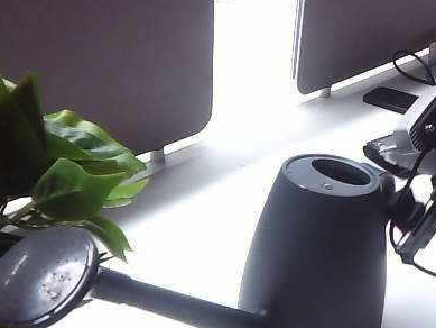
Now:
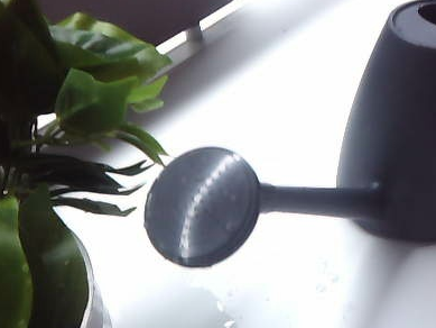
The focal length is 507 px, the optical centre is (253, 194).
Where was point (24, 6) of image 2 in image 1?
[26, 97]
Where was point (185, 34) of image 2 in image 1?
[149, 155]
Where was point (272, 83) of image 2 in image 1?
[226, 210]
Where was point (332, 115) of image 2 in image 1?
hidden
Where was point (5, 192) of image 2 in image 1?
out of view
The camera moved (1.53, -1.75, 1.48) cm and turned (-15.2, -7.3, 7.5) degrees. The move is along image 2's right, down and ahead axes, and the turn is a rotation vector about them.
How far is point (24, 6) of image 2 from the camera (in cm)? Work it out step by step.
Same point in image 1: (26, 97)
Lens distortion: small
Without the rotation = (26, 97) rotated by (15.2, 7.3, -7.5) degrees = (65, -16)
Parallax in x = 65 - 24 = 41 px
Pixels from centre = 65 - 253 = -188 px
Depth = (focal length * move right - pixels from centre * move ahead) / parallax = (507 * 1.53 - (-188) * 1.48) / 41 = (775.71 - (-278.24)) / 41 = 1053.95 / 41 = 25.7 cm
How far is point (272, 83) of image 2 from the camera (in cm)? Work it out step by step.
Same point in image 1: (226, 210)
Lens distortion: small
Without the rotation = (226, 210) rotated by (15.2, 7.3, -7.5) degrees = (284, 73)
Parallax in x = 284 - 272 = 12 px
Pixels from centre = 284 - 253 = 31 px
Depth = (focal length * move right - pixels from centre * move ahead) / parallax = (507 * 1.53 - 31 * 1.48) / 12 = (775.71 - 45.88) / 12 = 729.83 / 12 = 60.8 cm
